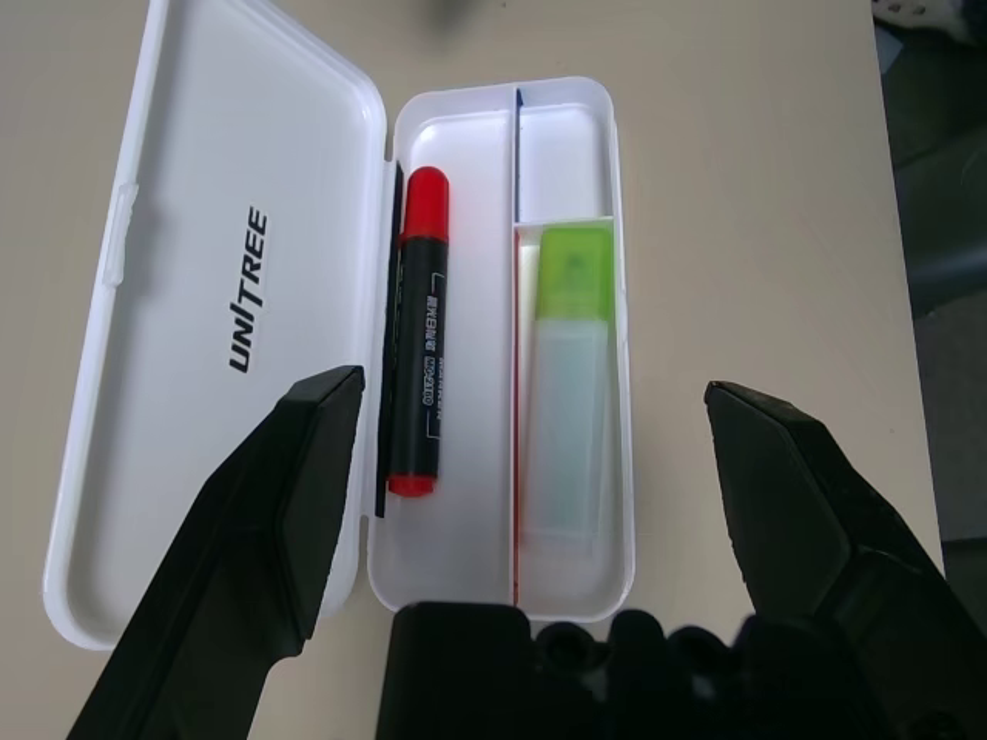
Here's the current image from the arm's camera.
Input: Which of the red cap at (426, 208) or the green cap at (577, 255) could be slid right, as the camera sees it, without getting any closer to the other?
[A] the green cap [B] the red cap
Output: A
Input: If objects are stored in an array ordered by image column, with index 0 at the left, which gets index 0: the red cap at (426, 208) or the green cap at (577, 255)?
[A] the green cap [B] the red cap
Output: B
